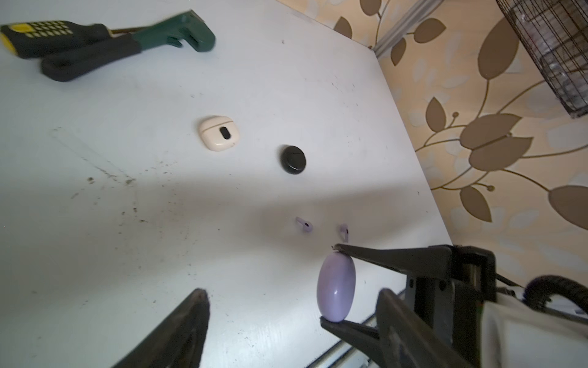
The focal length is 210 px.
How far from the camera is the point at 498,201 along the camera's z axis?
23.14 inches

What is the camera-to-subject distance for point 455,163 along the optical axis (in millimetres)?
662

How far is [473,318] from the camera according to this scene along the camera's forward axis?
0.13 m

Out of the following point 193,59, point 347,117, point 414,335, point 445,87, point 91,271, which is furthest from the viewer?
point 445,87

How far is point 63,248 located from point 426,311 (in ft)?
1.07

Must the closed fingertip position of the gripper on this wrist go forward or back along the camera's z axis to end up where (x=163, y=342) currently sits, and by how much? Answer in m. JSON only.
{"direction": "back", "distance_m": 0.031}

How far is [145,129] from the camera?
0.26 meters

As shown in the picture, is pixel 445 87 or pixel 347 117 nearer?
pixel 347 117

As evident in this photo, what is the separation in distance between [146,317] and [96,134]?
19.5 cm

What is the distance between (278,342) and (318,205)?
0.20m

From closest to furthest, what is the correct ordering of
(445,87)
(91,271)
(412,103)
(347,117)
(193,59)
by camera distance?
1. (91,271)
2. (193,59)
3. (347,117)
4. (445,87)
5. (412,103)

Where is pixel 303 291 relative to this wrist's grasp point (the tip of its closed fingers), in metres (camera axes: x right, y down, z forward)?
(0.016, 0.101, 0.215)

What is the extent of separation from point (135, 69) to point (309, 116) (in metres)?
0.30

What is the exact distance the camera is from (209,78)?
338 mm

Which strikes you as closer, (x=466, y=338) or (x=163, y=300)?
(x=466, y=338)

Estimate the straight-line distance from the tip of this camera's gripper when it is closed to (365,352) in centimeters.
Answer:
8.8

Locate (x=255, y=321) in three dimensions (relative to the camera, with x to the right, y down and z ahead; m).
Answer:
(-0.048, 0.163, 0.260)

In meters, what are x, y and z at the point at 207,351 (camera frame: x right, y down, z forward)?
(-0.095, 0.172, 0.224)

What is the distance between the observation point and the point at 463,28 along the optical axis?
62.3 centimetres

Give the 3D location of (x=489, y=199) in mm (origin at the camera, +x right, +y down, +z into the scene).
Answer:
(576, 44, 603)

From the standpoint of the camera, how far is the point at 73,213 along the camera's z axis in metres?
0.20

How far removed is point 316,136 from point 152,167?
300 millimetres

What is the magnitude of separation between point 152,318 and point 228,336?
0.08 metres

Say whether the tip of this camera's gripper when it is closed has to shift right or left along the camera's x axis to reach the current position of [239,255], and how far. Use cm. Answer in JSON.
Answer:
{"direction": "left", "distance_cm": 7.3}

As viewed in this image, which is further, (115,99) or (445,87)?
(445,87)

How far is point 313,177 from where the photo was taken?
39.5cm

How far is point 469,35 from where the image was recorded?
0.61 metres
